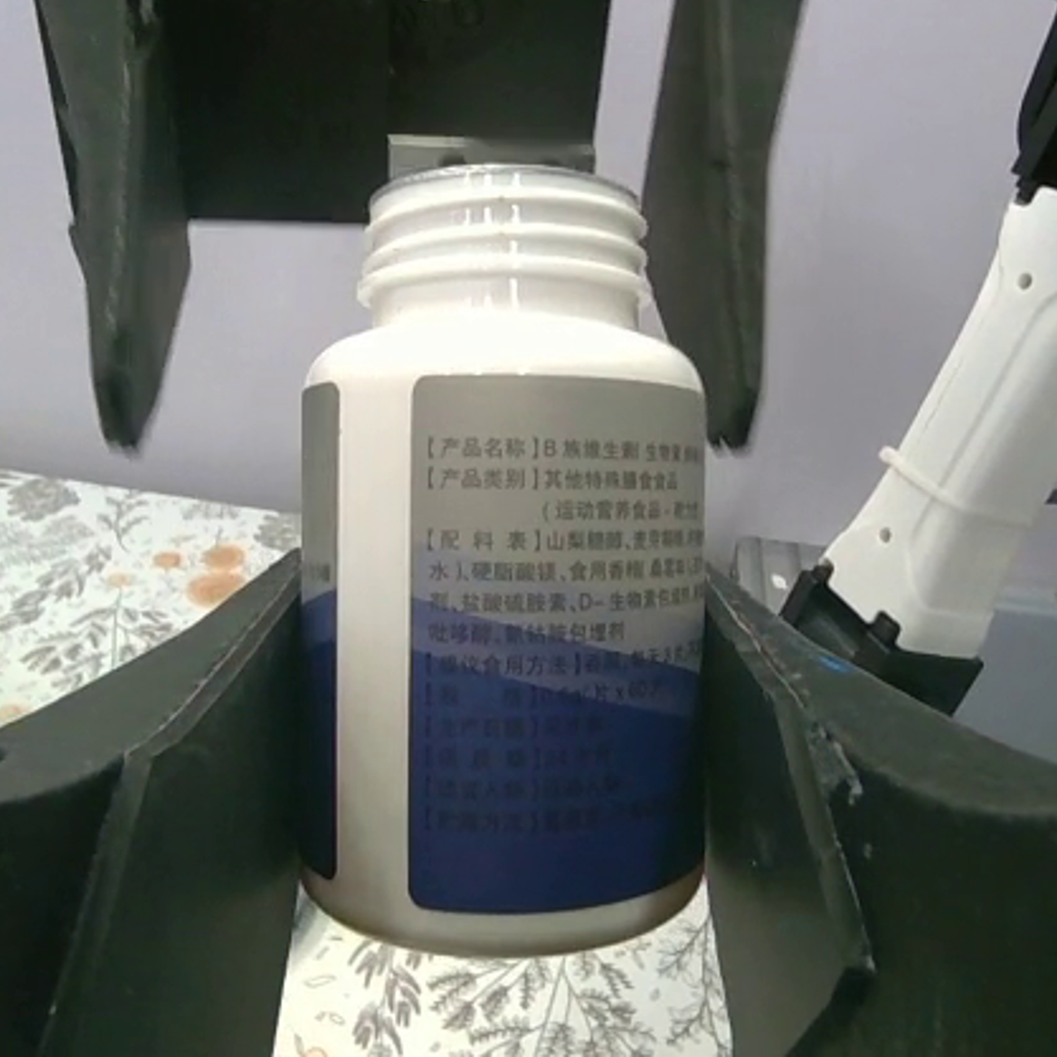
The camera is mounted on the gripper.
The width of the white pill bottle @ x=503, y=442 is five centimetres.
The true length of the white pill bottle @ x=503, y=442, not its pixel size, is eight centimetres.
The camera depth at the white pill bottle @ x=503, y=442 is ten centimetres.
